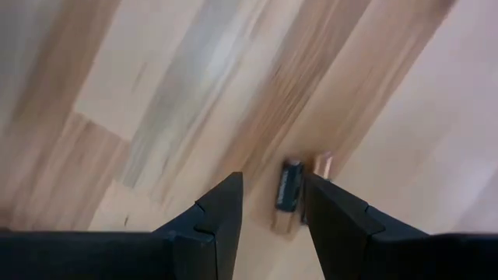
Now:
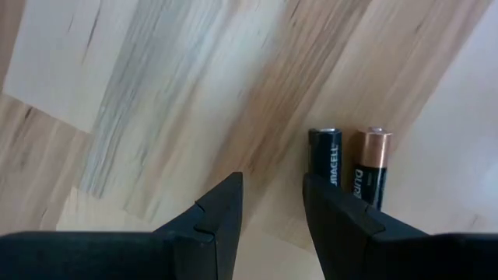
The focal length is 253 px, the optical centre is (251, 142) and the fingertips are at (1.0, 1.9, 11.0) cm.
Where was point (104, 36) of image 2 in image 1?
[149, 76]
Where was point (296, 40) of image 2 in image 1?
[277, 91]
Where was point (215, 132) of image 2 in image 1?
[219, 147]
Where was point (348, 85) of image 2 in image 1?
[310, 123]
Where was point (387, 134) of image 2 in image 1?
[332, 156]
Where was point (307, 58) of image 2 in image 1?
[284, 103]
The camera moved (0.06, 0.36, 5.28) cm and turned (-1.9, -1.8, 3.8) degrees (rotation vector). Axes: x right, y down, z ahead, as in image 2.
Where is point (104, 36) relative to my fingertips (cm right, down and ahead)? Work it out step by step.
In image 1: (149, 76)
Lens distortion: small
Without the rotation = (149, 76) rotated by (1.9, 1.8, -3.8) degrees = (153, 74)
Disparity in x = 153 - 104 = 49 px
Pixels from centre = 153 - 251 = -98 px
Depth = (focal length * move right - pixels from centre * move ahead) / disparity = (253 * 0.06 - (-98) * 5.28) / 49 = (15.18 - (-517.44)) / 49 = 532.62 / 49 = 10.9 cm
Right of the camera = (x - centre x) * depth / focal length = (104 - 251) * 10.9 / 253 = -6.3 cm
Down from the camera = (y - centre y) * depth / focal length = (36 - 142) * 10.9 / 253 = -4.6 cm
Offset = (right, down, depth) - fingertips = (-6.3, -4.6, 10.9) - (1.0, 1.9, 11.0) = (-7.3, -6.5, -0.1) cm
If I closed now, would that point be between the fingertips? no
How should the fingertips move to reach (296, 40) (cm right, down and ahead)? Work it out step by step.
In image 1: (277, 91)
Lens distortion: small
Without the rotation = (277, 91) rotated by (1.9, 1.8, -3.8) degrees = (282, 80)
Disparity in y = 80 - 40 = 40 px
Pixels from centre = 80 - 142 = -62 px
Depth = (focal length * move down - pixels from centre * move ahead) / disparity = (253 * 0.36 - (-62) * 5.28) / 40 = (91.08 - (-327.36)) / 40 = 418.44 / 40 = 10.5 cm
Right of the camera = (x - centre x) * depth / focal length = (296 - 251) * 10.5 / 253 = 1.9 cm
Down from the camera = (y - centre y) * depth / focal length = (40 - 142) * 10.5 / 253 = -4.2 cm
Offset = (right, down, depth) - fingertips = (1.9, -4.2, 10.5) - (1.0, 1.9, 11.0) = (0.9, -6.1, -0.5) cm
If I closed now, would that point be between the fingertips? no
